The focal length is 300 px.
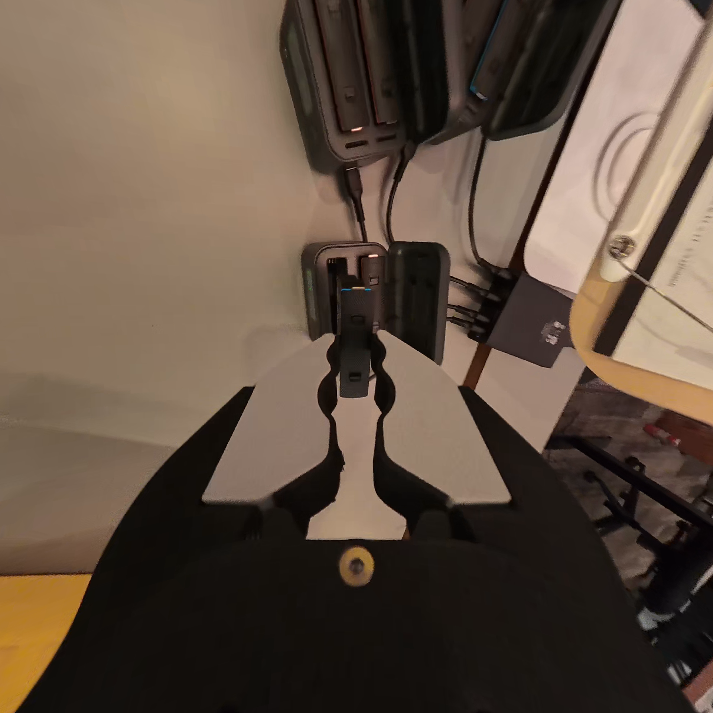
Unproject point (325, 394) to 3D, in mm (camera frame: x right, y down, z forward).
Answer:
(-10, 12, 95)

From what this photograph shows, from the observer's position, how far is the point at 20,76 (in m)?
0.143

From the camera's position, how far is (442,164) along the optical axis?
0.224m

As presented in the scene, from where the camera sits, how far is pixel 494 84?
0.539ft

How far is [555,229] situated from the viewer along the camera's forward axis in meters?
0.275

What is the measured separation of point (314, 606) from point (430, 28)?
0.661 ft

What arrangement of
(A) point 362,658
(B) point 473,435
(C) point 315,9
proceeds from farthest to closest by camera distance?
(C) point 315,9 → (B) point 473,435 → (A) point 362,658

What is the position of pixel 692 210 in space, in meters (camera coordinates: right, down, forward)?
(0.177, -0.077, 0.157)

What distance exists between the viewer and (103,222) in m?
0.172

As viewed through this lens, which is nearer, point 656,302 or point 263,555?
point 263,555

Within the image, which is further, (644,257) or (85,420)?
(85,420)

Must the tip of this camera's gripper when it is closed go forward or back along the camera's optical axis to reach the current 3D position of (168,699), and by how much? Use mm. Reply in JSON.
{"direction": "back", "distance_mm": 107}

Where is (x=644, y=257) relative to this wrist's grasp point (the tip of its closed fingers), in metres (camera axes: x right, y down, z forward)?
(0.164, -0.047, 0.026)

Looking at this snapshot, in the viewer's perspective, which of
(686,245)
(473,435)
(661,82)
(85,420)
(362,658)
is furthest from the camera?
(661,82)

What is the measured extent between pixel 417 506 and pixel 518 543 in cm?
2.1

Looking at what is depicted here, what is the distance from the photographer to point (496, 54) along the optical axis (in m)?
0.159

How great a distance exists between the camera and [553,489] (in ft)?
0.215

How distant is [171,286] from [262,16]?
160 mm

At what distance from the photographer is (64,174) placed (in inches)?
6.30

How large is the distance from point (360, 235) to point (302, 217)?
0.143 feet

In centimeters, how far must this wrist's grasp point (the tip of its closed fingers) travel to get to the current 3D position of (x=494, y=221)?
19.4

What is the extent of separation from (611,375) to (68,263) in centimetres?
33.3

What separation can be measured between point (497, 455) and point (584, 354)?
170mm

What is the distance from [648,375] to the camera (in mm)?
175

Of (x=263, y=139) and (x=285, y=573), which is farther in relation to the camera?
(x=263, y=139)

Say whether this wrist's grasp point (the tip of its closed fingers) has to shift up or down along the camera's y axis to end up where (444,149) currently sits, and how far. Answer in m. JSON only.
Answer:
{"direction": "up", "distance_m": 0.144}

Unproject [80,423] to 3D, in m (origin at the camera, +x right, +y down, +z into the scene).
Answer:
(-0.190, 0.046, 0.206)
